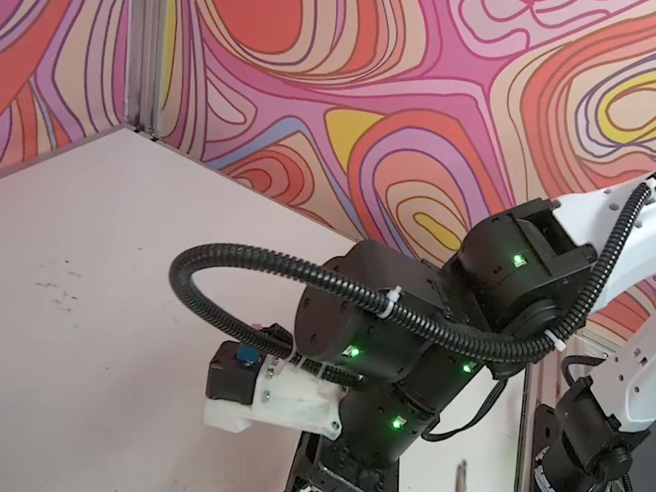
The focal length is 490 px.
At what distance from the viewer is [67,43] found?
0.766m

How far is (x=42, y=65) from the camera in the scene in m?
0.750

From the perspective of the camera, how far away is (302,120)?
822 mm

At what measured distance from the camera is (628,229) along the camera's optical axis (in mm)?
269

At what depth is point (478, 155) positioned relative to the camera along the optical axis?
0.710 metres

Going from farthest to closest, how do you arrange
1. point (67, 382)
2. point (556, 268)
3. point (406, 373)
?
point (67, 382), point (406, 373), point (556, 268)

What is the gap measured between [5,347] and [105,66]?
1.447 feet

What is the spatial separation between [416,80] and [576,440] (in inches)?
19.68

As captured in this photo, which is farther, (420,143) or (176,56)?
(176,56)

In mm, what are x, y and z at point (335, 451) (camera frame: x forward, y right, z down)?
(328, 8, 127)

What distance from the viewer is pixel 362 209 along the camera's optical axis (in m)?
0.851

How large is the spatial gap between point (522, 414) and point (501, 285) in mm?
411

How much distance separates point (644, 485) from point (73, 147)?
915 millimetres

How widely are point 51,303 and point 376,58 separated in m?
0.481

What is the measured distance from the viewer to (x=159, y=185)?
79.5 centimetres

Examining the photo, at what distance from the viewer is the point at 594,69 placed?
58.4 cm

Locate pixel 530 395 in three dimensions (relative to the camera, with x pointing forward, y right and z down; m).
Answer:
(0.625, 0.281, 0.196)

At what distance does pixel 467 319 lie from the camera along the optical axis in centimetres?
27.2

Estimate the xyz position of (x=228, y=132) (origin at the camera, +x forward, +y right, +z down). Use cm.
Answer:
(89.6, -15.1, -17.8)

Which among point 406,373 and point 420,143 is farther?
point 420,143

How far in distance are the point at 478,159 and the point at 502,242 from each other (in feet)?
1.509

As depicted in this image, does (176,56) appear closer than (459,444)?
No

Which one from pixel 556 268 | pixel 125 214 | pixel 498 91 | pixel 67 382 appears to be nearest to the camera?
pixel 556 268
